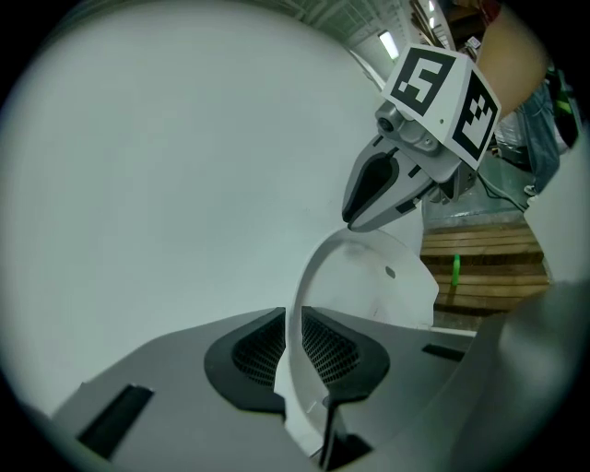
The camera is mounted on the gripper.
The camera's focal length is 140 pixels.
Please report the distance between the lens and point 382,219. approximately 128 mm
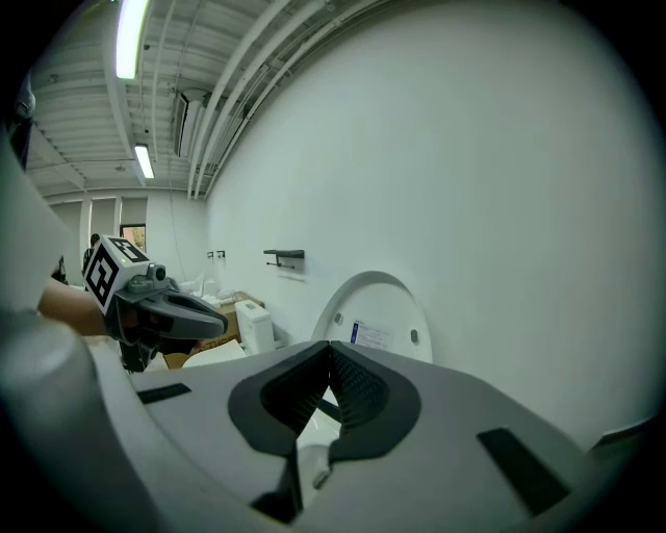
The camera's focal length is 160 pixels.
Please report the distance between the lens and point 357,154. approximately 586 mm
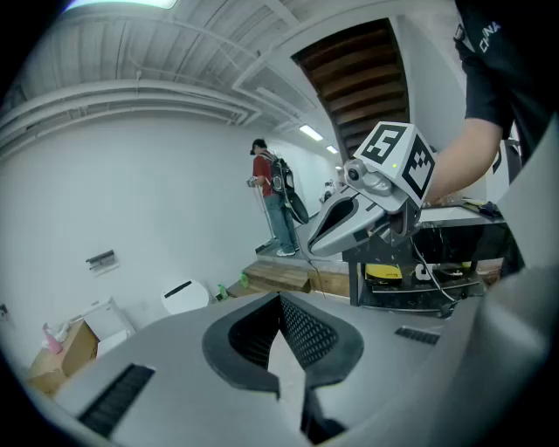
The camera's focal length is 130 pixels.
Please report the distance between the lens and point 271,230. approximately 2446 mm
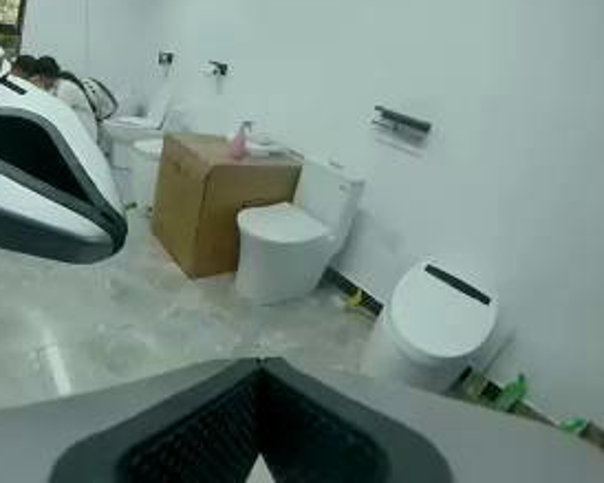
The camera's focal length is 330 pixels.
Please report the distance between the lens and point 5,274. approximately 1325 mm
